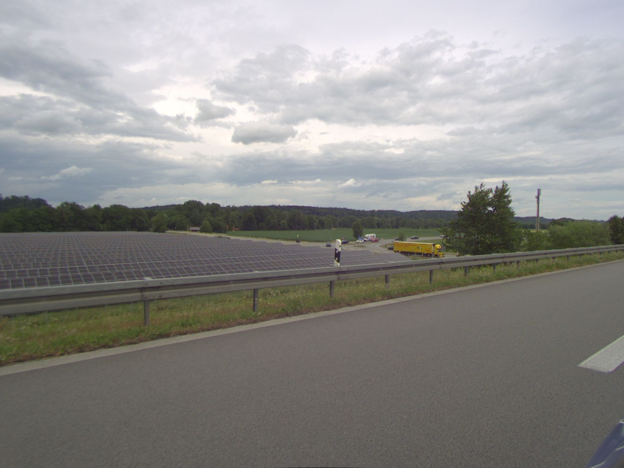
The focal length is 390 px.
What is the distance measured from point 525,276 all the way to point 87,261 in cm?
6926

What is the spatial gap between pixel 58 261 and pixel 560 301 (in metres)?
72.4

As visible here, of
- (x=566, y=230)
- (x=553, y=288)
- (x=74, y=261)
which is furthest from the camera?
(x=74, y=261)

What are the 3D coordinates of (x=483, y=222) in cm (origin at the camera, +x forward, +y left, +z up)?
(2788, -1252, 81)

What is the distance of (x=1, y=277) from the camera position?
5026 cm

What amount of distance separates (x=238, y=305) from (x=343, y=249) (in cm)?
4027

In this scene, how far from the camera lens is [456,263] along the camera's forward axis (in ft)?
37.3

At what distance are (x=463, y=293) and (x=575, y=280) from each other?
16.3 feet

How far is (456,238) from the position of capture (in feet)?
84.8

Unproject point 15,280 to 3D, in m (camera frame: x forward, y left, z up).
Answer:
(44.58, 33.43, -5.06)

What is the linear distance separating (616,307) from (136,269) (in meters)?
55.0

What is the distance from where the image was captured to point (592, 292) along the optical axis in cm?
932

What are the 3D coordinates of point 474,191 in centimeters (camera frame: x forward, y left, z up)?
(2759, -1166, 293)

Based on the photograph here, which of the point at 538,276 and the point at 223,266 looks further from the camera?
the point at 223,266

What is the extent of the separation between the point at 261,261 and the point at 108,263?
2334cm

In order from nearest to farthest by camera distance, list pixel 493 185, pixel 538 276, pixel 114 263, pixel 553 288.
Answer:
pixel 553 288 < pixel 538 276 < pixel 493 185 < pixel 114 263

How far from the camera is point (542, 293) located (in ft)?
30.0

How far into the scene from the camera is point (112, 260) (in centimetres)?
6802

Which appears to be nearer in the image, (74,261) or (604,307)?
(604,307)

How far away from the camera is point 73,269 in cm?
5605

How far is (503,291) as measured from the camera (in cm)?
933

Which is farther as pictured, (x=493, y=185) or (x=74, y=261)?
(x=74, y=261)

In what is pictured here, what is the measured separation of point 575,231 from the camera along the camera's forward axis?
3645 centimetres
